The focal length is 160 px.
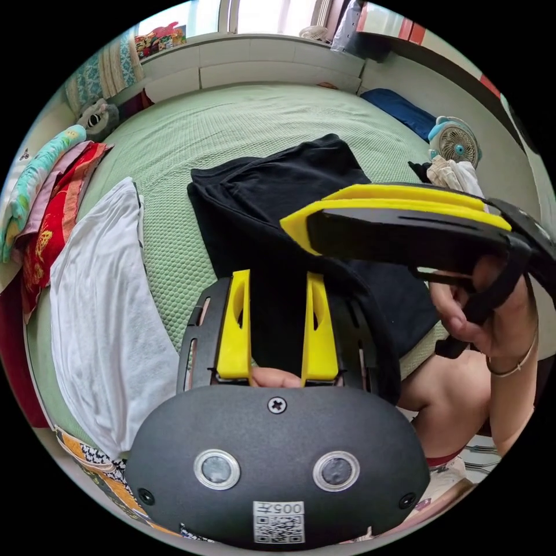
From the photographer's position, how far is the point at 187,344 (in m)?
0.072

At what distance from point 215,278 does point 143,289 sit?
90mm

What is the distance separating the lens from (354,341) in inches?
2.97

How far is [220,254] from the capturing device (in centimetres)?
20.2

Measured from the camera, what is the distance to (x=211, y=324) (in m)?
0.080

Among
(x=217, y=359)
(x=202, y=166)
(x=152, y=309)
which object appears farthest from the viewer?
(x=202, y=166)

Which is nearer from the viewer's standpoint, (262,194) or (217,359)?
(217,359)

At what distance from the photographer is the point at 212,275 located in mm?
199

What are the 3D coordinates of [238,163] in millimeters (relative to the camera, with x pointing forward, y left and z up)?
(237, 74, 209)

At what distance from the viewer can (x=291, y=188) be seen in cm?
23.6

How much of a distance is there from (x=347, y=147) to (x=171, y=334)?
17.11 inches

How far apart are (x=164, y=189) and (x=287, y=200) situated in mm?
234

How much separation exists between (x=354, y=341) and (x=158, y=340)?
19.0 cm

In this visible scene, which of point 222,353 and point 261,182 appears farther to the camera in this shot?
point 261,182

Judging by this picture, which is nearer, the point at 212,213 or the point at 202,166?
the point at 212,213

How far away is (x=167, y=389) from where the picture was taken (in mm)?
140

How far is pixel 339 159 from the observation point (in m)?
0.250

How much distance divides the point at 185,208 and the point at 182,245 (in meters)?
0.070

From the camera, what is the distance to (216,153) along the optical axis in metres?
0.261

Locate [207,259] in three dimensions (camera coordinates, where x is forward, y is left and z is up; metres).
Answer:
(0.203, 0.098, 0.031)

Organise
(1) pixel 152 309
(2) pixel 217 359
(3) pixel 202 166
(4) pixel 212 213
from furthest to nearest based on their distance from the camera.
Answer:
(3) pixel 202 166 → (4) pixel 212 213 → (1) pixel 152 309 → (2) pixel 217 359

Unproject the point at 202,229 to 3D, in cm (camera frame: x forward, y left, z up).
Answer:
(20.9, 11.1, 7.5)

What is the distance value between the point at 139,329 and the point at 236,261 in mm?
148
